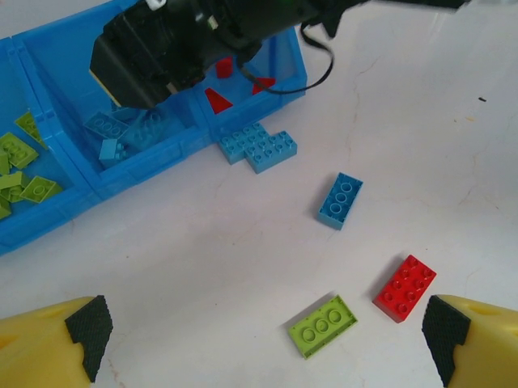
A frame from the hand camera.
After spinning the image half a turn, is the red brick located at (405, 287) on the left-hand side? Yes.
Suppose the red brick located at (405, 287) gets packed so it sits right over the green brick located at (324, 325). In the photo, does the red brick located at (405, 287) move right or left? Left.
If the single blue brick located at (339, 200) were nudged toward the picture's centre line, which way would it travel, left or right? Left.
